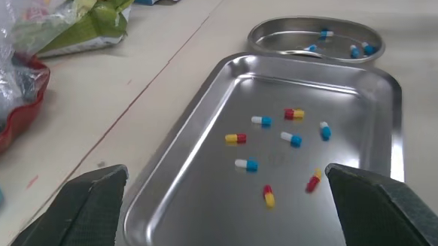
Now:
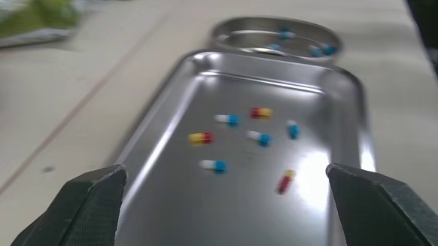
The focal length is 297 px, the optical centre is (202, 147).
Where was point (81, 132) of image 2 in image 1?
[129, 132]
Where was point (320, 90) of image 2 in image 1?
[355, 91]
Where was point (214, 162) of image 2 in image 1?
[246, 161]
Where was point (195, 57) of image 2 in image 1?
[232, 61]
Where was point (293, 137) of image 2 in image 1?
[325, 138]
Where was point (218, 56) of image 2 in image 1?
[254, 59]
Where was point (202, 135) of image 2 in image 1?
[237, 135]
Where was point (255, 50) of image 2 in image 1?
[291, 52]
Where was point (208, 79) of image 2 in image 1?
[244, 81]
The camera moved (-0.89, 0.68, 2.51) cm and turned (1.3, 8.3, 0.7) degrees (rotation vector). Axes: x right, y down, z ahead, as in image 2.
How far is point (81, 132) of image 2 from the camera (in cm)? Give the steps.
In image 1: (129, 132)
Lens distortion: small
Without the rotation = (129, 132) rotated by (-1.3, -8.3, -0.7) degrees = (81, 139)
Parallax in y = 139 − 132 = 7 px, too small to triangulate
Estimated depth ≈ 30.0 cm
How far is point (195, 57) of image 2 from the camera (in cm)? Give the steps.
In image 1: (232, 61)
Lens distortion: small
Without the rotation = (232, 61) rotated by (-1.3, -8.3, -0.7) degrees = (188, 68)
Parallax in y = 68 − 57 = 11 px
Pixels from centre = 68 − 147 = -79 px
Depth = (focal length × move down − pixels from centre × move ahead) ÷ parallax = (297 × 0.68 − (-79) × 2.51) ÷ 11 = (201.96 − (-198.29)) ÷ 11 = 400.25 ÷ 11 = 36.4 cm
